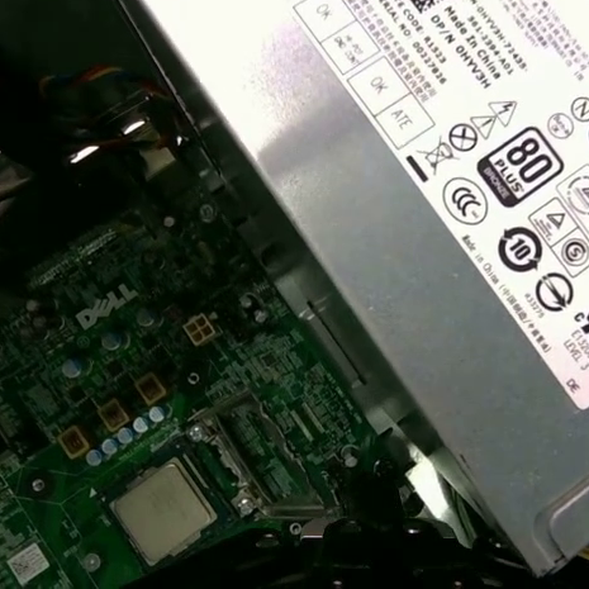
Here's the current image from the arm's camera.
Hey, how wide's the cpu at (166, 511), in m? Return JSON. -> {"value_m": 0.033}
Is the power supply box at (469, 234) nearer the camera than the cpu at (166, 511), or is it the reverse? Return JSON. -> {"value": "power supply box"}
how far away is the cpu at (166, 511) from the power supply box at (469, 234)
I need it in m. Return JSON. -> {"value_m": 0.180}
